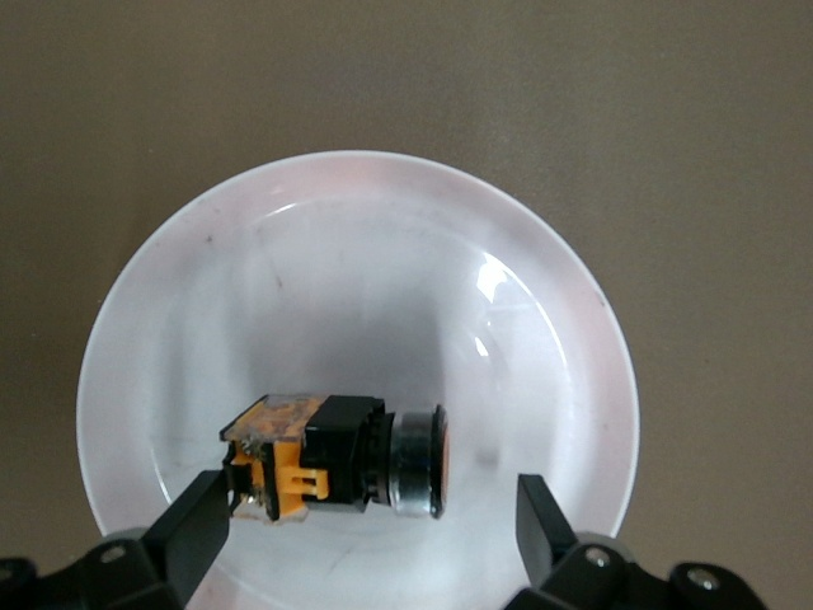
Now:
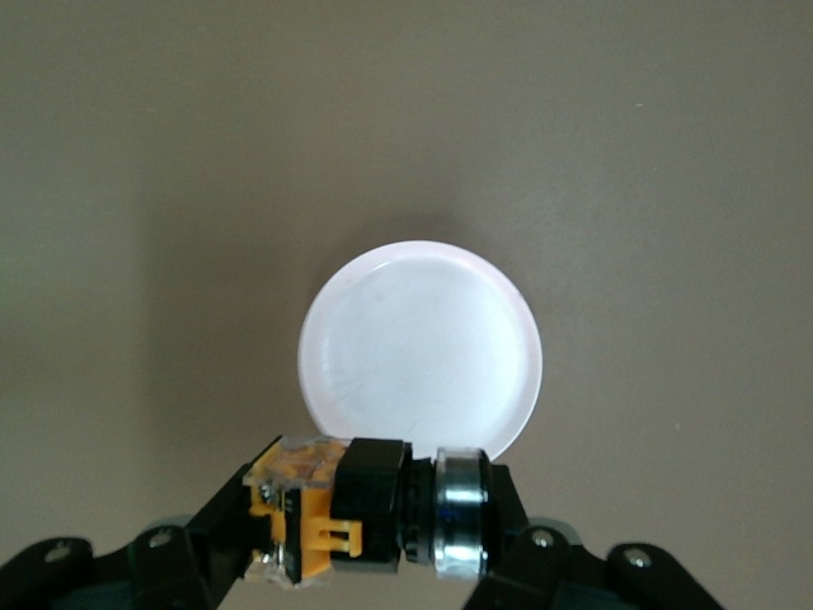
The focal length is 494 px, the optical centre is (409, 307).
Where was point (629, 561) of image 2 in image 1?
on the gripper
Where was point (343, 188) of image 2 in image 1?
[204, 27]
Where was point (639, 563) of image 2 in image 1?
on the gripper
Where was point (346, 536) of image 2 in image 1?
moved
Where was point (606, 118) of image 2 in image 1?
out of view
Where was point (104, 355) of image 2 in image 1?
out of view
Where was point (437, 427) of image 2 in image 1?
[386, 565]
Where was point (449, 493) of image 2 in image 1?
moved
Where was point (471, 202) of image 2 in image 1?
[492, 85]
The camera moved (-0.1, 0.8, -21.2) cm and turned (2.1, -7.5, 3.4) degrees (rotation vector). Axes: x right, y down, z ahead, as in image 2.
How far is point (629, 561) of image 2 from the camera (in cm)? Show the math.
In image 1: it moves with the camera, so can't triangulate
Depth by eye ≈ 10.1 cm
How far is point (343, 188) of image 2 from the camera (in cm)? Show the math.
In image 1: (204, 27)
Lens distortion: small
Corrected for the turn = (204, 27) rotated by (-2.1, 7.5, -3.4) degrees = (265, 72)
Parallax in y = 72 − 188 = -116 px
Pixels from centre = 72 − 307 = -235 px
Depth = (focal length × move down − pixels from centre × move ahead) ÷ parallax = (494 × 0.8 − (-235) × (-21.2)) ÷ (-116) = (395.2 − 4982) ÷ (-116) = -4586.8 ÷ (-116) = 39.5 cm
